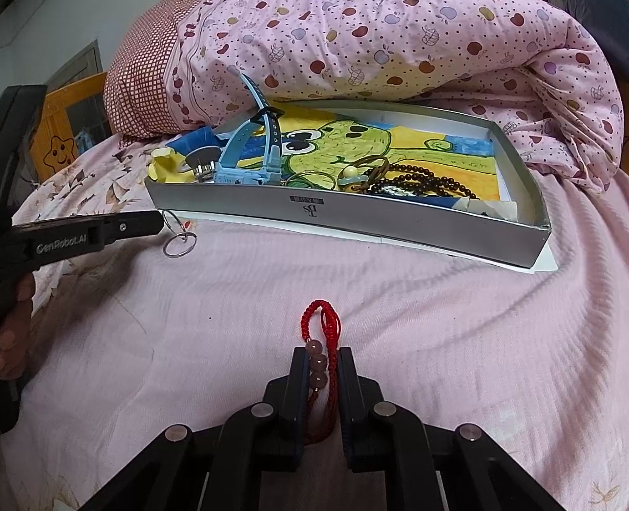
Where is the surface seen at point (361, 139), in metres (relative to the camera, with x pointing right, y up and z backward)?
(0.056, 0.144, -0.320)

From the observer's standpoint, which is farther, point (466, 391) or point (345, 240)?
point (345, 240)

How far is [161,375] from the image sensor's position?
117mm

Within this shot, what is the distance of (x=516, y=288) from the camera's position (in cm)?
13.9

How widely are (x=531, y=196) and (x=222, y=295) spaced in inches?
9.44

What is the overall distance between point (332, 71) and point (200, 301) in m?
0.301

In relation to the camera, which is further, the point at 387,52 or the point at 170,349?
the point at 387,52

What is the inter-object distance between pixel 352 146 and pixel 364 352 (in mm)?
247

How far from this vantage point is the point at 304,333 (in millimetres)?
132

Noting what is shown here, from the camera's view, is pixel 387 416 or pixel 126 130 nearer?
pixel 387 416

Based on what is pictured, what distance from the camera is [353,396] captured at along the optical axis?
3.11 inches

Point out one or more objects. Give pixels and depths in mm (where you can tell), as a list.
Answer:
- folded pink quilt (394, 36)
- shallow silver tray (349, 223): 185 mm
- small metal ring charm (179, 244)
- red cord bracelet (322, 332)
- pink bedsheet (417, 309): 137 mm

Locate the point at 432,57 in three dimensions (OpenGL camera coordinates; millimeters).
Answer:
(132, 235, -243)

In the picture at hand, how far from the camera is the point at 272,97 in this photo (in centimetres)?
35.5

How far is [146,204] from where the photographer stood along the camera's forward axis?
0.864ft

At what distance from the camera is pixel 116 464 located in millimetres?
77

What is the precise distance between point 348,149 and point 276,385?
272mm

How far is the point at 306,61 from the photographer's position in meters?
0.290
